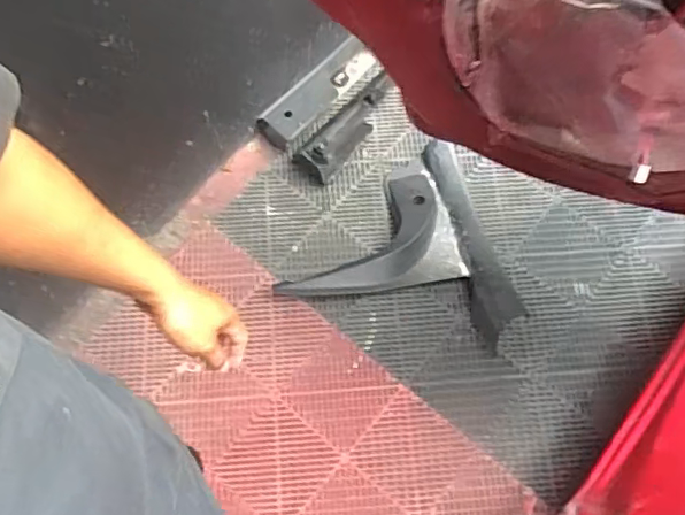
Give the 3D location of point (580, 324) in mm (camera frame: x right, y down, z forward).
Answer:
(560, 158, 1524)

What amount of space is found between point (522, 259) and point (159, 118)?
903mm

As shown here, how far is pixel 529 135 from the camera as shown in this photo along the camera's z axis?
1.026 m

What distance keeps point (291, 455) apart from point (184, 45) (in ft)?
2.883

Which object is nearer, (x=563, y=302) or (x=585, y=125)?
(x=585, y=125)

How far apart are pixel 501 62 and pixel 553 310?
2.673 ft

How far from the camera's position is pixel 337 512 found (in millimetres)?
1344

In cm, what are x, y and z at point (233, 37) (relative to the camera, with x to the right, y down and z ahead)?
(-23.0, -46.5, 137.1)

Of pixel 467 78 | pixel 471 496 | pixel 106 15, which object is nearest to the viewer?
pixel 467 78

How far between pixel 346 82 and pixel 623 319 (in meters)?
0.945

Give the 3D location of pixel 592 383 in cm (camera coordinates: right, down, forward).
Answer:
(56.1, 28.3, 145.6)

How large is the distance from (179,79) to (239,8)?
0.626 ft

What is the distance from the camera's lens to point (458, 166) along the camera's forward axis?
5.292ft

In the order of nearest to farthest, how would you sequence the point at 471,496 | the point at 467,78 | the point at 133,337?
the point at 467,78 < the point at 471,496 < the point at 133,337

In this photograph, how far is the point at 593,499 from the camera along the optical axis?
987mm

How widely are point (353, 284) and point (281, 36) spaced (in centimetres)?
58.4

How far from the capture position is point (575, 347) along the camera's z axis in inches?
58.91

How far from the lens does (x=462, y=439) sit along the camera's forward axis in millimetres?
1403

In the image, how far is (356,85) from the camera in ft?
5.916

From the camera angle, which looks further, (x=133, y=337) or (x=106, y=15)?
(x=133, y=337)

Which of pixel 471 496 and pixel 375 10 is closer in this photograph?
pixel 375 10

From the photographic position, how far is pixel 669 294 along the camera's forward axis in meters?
1.529

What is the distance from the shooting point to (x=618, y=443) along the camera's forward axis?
1.086 meters
